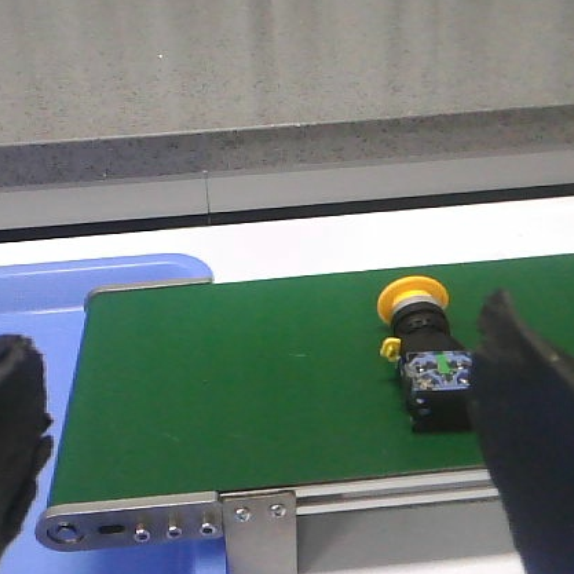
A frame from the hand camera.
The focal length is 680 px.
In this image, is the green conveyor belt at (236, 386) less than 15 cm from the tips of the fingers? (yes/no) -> no
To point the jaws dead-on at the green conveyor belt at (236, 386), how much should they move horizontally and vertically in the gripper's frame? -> left 0.8 cm / down 13.3 cm
